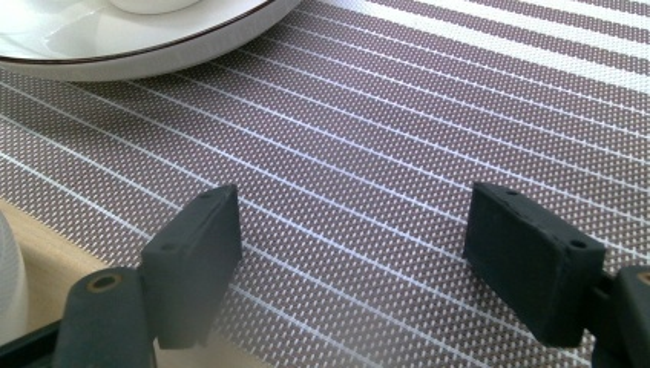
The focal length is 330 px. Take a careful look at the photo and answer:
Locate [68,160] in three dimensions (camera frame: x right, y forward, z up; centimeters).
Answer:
(-9.6, 12.4, 0.8)

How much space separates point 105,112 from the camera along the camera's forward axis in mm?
136

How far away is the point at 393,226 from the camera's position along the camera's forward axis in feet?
0.36

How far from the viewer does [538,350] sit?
0.09 m

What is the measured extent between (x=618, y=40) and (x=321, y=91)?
139mm

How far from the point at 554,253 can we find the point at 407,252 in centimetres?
4.6

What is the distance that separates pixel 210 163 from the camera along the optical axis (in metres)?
0.12

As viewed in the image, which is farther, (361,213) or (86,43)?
(86,43)

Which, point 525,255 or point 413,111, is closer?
point 525,255

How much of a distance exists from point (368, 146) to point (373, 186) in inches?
0.68

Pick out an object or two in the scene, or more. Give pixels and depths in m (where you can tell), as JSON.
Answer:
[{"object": "plate", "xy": [115, 52]}, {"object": "placemat", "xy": [384, 115], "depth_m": 0.132}]

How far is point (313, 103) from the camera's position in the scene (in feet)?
0.45

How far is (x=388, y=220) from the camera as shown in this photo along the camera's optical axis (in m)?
0.11

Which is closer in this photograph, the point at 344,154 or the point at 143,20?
the point at 344,154

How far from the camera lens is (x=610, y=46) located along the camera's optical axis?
0.15 metres

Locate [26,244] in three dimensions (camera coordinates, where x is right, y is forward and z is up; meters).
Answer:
(-0.096, 0.107, -0.020)

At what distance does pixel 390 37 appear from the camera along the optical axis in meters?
0.16
